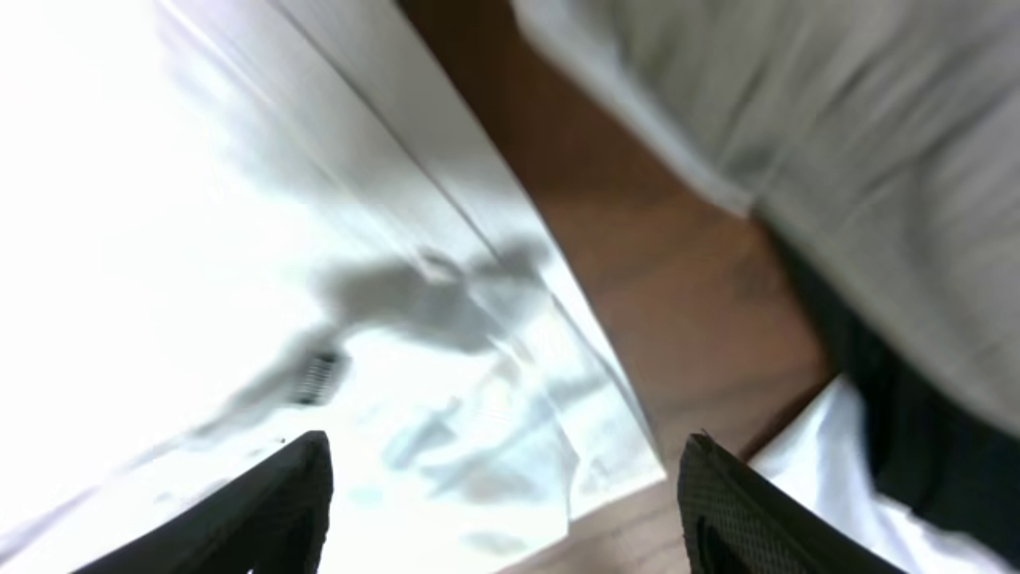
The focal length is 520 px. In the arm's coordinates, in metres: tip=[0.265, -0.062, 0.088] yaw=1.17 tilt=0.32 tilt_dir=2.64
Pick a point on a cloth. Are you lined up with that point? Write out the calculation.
Cloth: pixel (266, 212)
Going straight down, the gripper lands at: (498, 356)
Offset right in the picture ≈ -0.080 m
Offset up in the picture ≈ 0.050 m
Picture right, in the arm's axes = (cos(yaw), sin(yaw)) = (cos(1.17), sin(1.17)) = (0.390, 0.921)
Picture up, in the arm's axes = (-sin(yaw), cos(yaw)) = (-0.921, 0.390)
Move = offset right × picture right + offset up × picture up = -0.080 × (0.390, 0.921) + 0.050 × (-0.921, 0.390) = (-0.077, -0.054) m
Goal = tip + move = (0.265, -0.062) + (-0.077, -0.054) = (0.188, -0.116) m
Distance to move = √((-0.077)² + (-0.054)²) = 0.094 m
Lined up (within 0.02 m)? 0.094 ≥ 0.02, so no
